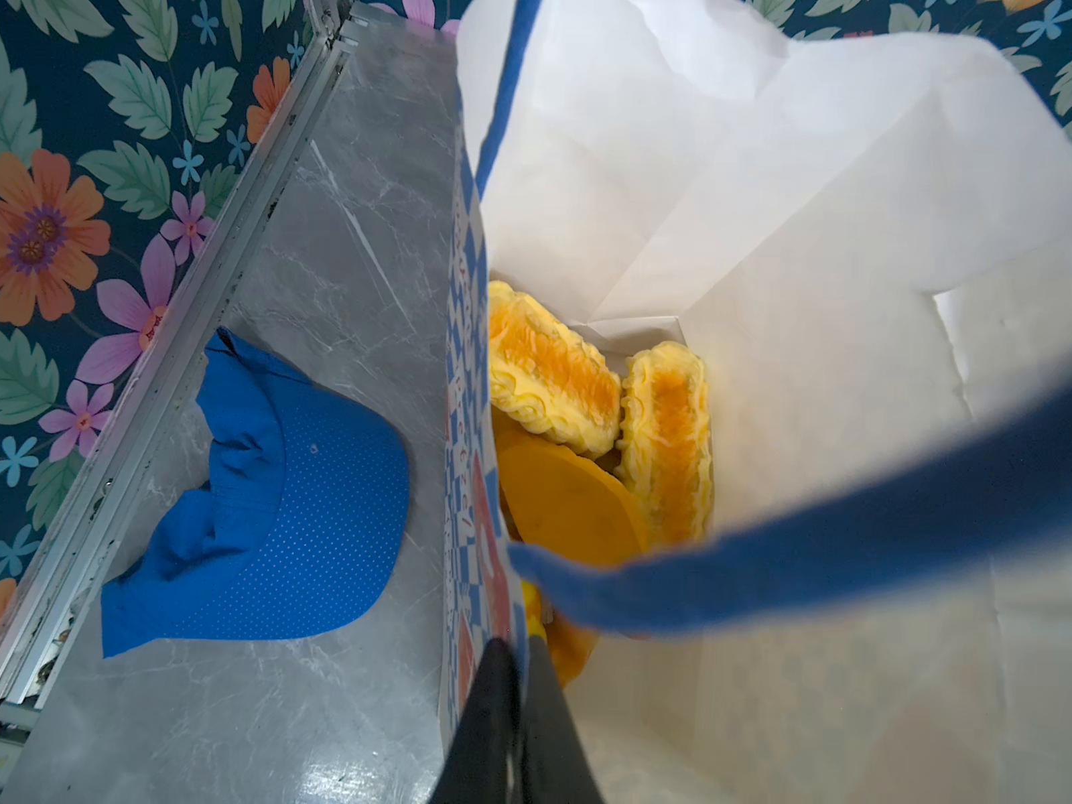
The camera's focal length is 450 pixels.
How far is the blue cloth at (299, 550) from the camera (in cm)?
29.2
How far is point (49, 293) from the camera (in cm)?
30.9
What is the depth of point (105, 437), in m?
0.366
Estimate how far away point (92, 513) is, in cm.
34.3
